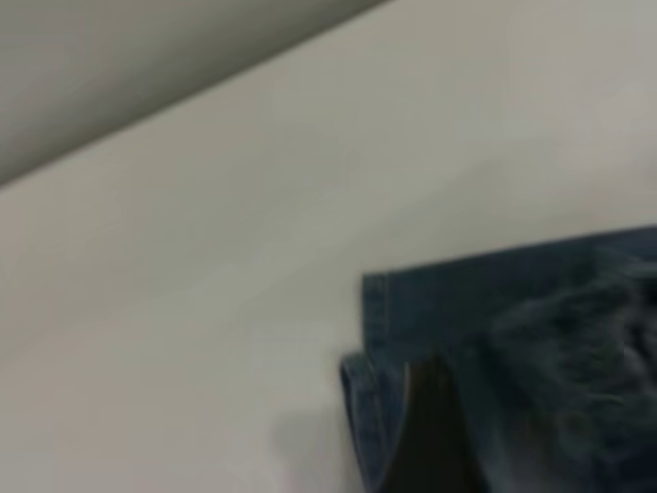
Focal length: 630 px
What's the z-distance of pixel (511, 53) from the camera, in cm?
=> roughly 45.6 cm
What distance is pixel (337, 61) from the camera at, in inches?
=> roughly 18.6 in
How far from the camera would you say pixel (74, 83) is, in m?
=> roughly 0.484 m
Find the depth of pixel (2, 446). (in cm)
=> roughly 39.8 cm
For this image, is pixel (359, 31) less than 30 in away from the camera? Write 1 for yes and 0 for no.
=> 1
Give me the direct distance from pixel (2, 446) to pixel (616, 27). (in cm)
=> roughly 50.0 cm
